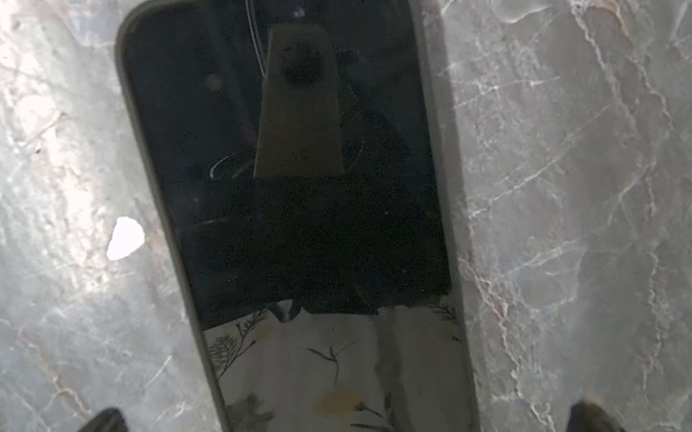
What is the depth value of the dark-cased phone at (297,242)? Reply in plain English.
From the viewpoint of this photo, the dark-cased phone at (297,242) is 130 millimetres away.

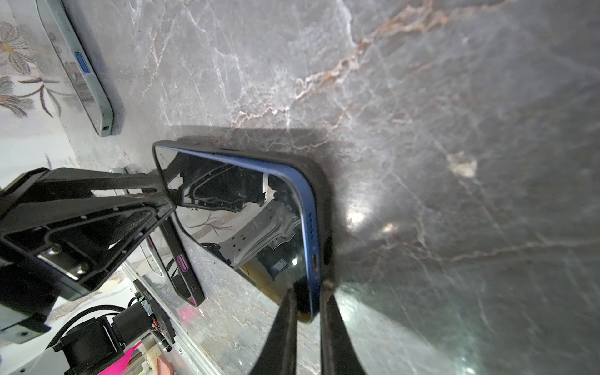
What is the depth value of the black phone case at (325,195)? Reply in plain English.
From the viewpoint of this photo, the black phone case at (325,195) is 87 millimetres away.

